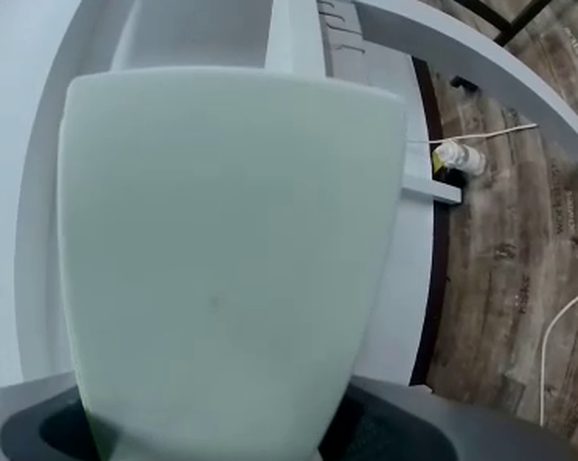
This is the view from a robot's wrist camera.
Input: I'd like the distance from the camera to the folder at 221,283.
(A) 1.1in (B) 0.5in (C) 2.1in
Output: C
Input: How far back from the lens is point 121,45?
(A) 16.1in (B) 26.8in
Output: B
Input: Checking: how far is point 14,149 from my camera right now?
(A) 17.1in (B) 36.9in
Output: A
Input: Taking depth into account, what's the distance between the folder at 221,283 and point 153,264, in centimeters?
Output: 1.7cm
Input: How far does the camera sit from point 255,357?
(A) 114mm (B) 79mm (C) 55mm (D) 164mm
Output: C
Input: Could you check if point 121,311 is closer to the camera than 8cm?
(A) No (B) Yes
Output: B
